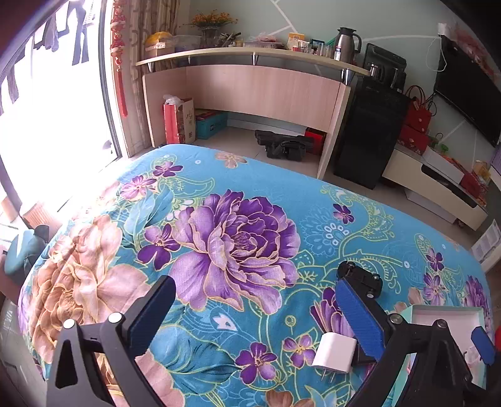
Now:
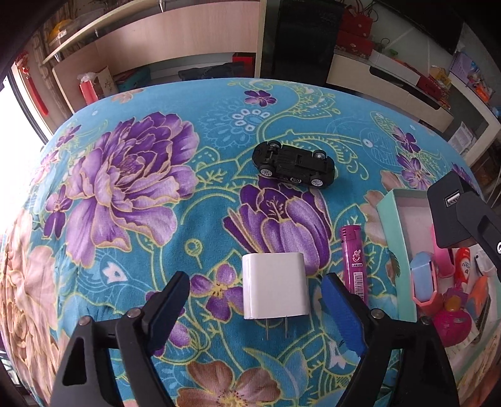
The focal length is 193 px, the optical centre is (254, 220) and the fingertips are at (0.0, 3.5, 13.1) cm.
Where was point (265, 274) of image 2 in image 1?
[334, 345]
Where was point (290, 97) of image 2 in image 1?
[363, 217]
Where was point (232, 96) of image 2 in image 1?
[324, 205]
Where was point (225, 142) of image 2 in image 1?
[318, 250]
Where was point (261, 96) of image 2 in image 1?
[344, 212]
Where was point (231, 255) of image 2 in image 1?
[311, 330]
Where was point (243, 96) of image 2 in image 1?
[332, 209]
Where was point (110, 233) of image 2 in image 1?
[224, 292]
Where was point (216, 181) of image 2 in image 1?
[310, 279]
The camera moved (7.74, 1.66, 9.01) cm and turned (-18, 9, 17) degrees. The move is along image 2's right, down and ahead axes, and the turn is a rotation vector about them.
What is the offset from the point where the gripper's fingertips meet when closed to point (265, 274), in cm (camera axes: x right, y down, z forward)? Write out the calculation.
Same point in image 1: (334, 345)
Lens distortion: too large to triangulate
Depth by eye ≈ 11.5 cm
Right of the camera = (x − centre x) × depth ÷ focal length = (265 − 254) × 11.5 ÷ 193 = 0.7 cm
Down from the camera = (y − centre y) × depth ÷ focal length = (274 − 220) × 11.5 ÷ 193 = 3.2 cm
From the fingertips = (right, down, depth) − fingertips = (0.7, 3.2, 11.5) − (0.0, 3.5, 13.1) = (0.7, -0.3, -1.6) cm
Is that point where the fingertips would close? yes
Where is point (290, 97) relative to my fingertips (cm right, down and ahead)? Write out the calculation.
Same point in image 1: (363, 217)
Lens distortion: too large to triangulate
Depth by eye ≈ 23.0 cm
Right of the camera ≈ 5.2 cm
Down from the camera ≈ -17.6 cm
From the fingertips = (right, down, depth) − fingertips = (5.2, -17.6, 23.0) − (0.0, 3.5, 13.1) = (5.2, -21.1, 9.9) cm
Is that point where the fingertips would close? no
